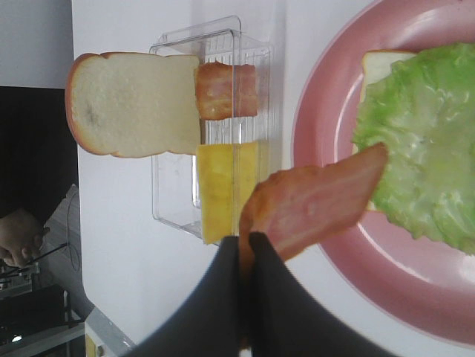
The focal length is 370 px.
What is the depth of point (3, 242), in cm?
101.5
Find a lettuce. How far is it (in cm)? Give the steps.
Position in the image: (422, 155)
Opposite edges: (413, 53), (413, 238)
Span in pixels = 238 - 53 = 185 px
Physical span: about 10.8 cm
Depth = focal length * physical span / span in pixels = 370 * 10.8 / 185 = 21.6 cm
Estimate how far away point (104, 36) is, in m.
0.55
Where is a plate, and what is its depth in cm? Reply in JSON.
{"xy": [327, 111], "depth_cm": 28.1}
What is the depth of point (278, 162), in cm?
33.8
